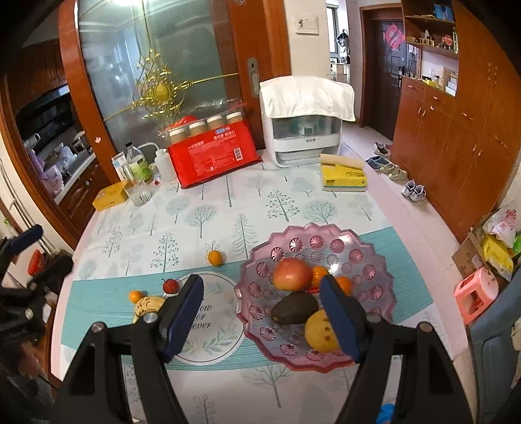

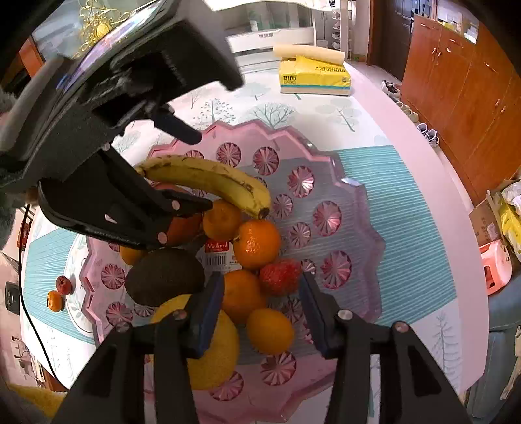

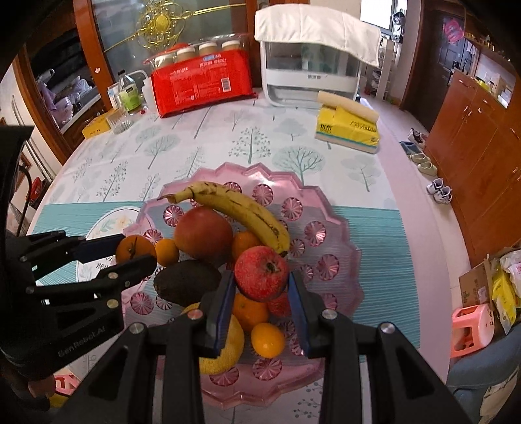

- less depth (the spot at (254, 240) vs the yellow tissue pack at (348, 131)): The spot at (254, 240)
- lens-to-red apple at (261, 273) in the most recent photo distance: 10.7 cm
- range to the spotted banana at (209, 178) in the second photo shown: 17.7 cm
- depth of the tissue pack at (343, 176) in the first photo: 51.5 cm
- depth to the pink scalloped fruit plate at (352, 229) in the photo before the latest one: 13.4 cm
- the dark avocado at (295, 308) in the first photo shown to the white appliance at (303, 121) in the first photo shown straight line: 52.8 cm
